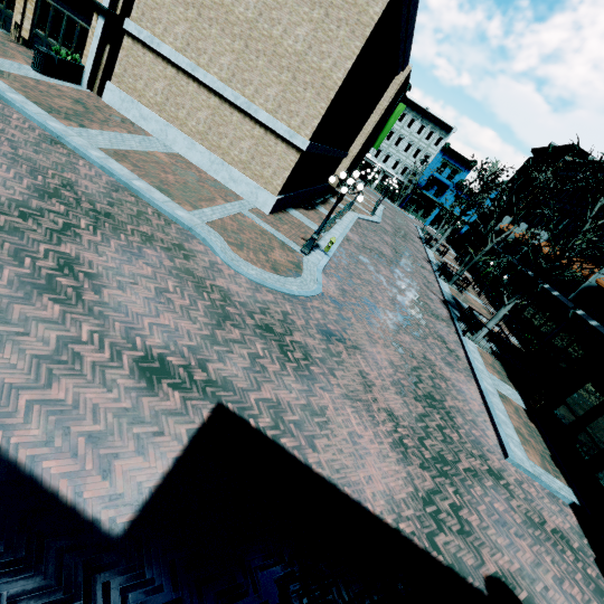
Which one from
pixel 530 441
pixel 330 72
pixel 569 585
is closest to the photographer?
pixel 569 585

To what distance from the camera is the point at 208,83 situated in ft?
47.8

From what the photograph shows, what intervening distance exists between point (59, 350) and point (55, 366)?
1.03 feet

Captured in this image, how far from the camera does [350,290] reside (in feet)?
47.7

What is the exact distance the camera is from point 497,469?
982 cm

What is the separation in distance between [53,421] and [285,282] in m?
7.88

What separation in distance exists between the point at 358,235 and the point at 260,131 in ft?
36.0

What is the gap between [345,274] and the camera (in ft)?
51.6

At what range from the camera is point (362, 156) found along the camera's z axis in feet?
141

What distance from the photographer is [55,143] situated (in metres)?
10.3

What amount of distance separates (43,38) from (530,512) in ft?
83.4

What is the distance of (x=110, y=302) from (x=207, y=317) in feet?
6.64

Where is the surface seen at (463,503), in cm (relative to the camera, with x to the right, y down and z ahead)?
(341, 427, 786)

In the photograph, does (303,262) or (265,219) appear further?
(265,219)

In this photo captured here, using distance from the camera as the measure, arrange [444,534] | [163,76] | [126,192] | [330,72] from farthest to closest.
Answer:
[163,76], [330,72], [126,192], [444,534]

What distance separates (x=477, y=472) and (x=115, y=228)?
423 inches

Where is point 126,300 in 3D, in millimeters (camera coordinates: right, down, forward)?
(-3438, -36, 6854)

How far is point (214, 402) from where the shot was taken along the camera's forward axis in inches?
242

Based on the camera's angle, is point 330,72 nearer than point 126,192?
No

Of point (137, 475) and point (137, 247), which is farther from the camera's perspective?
point (137, 247)

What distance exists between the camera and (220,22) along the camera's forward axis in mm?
13801

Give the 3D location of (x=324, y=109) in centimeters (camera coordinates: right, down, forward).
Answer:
(89, -765, 1406)

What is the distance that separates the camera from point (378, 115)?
107 ft
